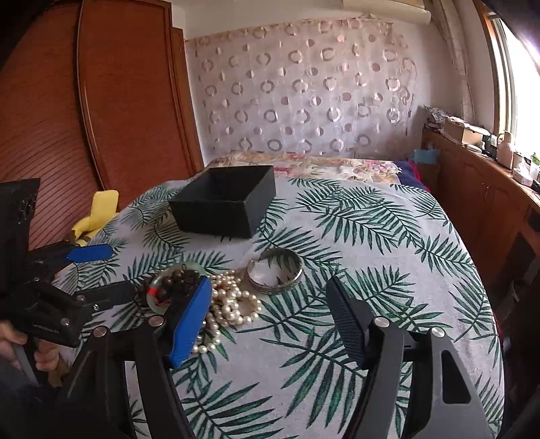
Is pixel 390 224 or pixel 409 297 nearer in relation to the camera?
pixel 409 297

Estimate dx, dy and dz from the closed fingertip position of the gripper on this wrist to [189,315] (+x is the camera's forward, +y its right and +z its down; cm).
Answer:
(-5.0, -3.5, 0.1)

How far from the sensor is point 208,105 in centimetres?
197.8

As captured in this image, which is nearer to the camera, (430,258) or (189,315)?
(189,315)

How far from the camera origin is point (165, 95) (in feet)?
3.332

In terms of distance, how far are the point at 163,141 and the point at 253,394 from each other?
4.467 feet

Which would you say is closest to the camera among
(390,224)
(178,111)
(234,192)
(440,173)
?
(390,224)

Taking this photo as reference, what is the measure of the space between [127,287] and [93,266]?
0.234m

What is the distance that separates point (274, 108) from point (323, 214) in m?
1.965

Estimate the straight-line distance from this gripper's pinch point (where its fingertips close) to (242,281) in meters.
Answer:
0.095

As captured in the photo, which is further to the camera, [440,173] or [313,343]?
[440,173]

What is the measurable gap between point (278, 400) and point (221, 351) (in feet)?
0.216

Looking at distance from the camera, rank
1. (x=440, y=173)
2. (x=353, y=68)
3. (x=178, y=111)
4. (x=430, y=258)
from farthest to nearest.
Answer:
(x=353, y=68), (x=440, y=173), (x=178, y=111), (x=430, y=258)

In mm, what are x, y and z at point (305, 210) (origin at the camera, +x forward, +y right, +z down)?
(317, 56, -27)

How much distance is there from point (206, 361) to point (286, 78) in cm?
218.2

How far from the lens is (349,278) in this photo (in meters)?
0.201

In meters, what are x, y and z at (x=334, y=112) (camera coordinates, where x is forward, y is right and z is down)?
(1.735, 0.643, -1.125)

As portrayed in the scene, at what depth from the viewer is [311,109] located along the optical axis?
1.782 meters

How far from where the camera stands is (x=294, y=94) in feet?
5.665

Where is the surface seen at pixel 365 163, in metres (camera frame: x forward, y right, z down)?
(1.248, 0.648, -0.430)

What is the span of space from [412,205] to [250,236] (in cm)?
27.6

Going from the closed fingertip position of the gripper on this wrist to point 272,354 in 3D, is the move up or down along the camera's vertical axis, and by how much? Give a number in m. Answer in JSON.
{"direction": "down", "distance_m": 0.067}

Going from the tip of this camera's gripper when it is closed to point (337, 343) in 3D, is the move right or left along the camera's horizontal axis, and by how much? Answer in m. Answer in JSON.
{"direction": "right", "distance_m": 0.056}

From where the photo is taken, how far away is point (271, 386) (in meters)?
0.125

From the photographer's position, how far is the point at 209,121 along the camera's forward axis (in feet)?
6.857

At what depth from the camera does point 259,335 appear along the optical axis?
16.4 centimetres

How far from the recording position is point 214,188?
0.379 m
